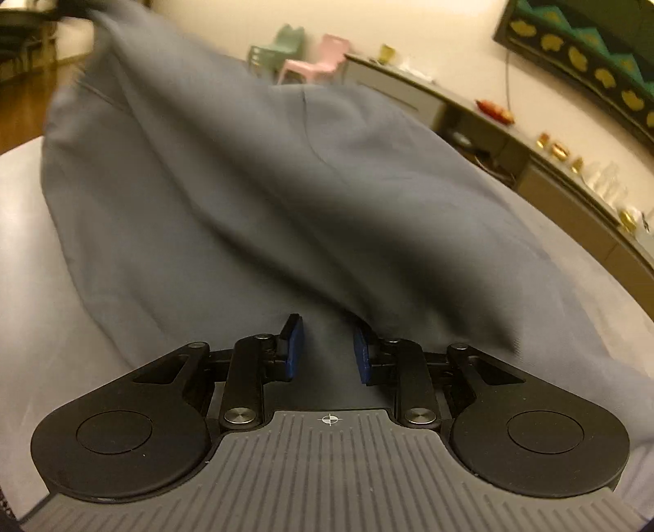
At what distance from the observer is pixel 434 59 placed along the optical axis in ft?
4.87

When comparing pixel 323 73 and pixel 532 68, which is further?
pixel 323 73

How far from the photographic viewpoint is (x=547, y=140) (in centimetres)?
124.4

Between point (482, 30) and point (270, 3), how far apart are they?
6.224 feet

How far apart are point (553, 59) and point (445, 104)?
27.00 inches

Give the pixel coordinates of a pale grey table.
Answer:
(25,254)

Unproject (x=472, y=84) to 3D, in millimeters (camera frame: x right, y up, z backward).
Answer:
(800, 1034, -1420)

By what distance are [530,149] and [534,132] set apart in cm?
33.4

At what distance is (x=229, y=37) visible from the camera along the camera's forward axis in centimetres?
245.6

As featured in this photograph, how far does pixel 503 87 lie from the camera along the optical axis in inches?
51.63

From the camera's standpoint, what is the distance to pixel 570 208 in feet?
3.46

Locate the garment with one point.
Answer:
[254, 172]

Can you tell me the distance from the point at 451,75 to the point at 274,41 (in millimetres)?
1625

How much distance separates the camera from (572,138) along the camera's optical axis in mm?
1165

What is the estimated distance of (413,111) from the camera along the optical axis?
4.673 feet

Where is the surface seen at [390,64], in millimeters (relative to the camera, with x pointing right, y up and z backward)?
(360, 1277, -1652)

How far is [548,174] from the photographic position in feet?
3.58

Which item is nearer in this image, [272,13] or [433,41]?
[433,41]

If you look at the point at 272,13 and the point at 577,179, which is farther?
the point at 272,13
